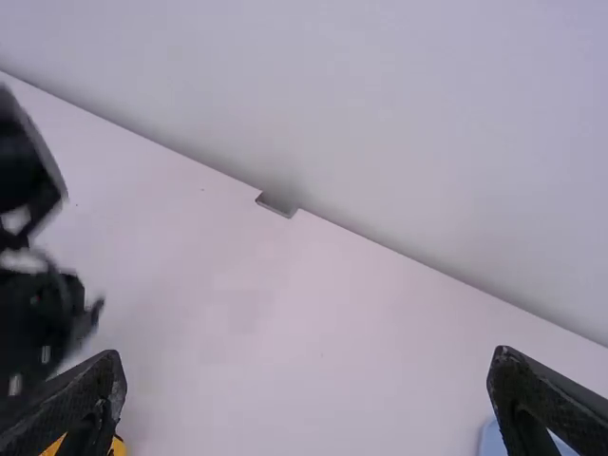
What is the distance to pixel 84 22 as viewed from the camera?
0.581 meters

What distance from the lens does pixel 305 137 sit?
531 millimetres

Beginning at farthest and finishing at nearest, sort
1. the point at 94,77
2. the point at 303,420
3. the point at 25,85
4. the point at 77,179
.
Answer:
the point at 25,85 → the point at 94,77 → the point at 77,179 → the point at 303,420

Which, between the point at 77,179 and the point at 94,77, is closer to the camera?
the point at 77,179

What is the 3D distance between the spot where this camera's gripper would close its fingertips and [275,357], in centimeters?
33.8

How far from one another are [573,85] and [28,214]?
46.2 centimetres

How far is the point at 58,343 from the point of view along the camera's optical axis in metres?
0.221

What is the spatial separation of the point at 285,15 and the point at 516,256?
16.81 inches

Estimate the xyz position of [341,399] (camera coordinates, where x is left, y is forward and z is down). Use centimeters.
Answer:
(-3.9, 39.4, 17.7)

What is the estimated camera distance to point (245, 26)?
0.471 metres

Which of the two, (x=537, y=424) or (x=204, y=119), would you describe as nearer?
(x=537, y=424)

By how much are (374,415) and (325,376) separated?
6.4cm

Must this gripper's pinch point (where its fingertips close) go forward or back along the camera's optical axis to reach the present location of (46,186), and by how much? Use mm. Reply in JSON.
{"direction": "forward", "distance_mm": 108}

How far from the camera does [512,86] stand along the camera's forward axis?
1.254 feet

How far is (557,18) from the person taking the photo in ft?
1.107

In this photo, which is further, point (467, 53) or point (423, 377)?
point (423, 377)

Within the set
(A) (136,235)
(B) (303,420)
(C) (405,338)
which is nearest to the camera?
(B) (303,420)

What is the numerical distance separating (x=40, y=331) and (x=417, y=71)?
419 mm

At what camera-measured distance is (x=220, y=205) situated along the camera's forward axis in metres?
0.564

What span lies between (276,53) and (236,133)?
5.89 inches

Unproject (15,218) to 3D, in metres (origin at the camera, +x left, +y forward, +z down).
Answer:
(0.163, 0.207, -0.008)

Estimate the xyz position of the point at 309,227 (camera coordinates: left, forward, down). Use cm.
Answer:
(-0.6, 56.4, -0.7)

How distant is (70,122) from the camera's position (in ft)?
2.099

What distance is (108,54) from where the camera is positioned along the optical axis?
599 millimetres

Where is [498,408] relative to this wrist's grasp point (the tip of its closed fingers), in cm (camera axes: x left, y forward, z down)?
(-4.6, -0.5, 0.8)

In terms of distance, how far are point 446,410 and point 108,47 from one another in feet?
2.306

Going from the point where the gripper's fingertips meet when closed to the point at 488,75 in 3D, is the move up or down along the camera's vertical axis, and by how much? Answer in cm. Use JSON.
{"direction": "up", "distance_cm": 19.9}
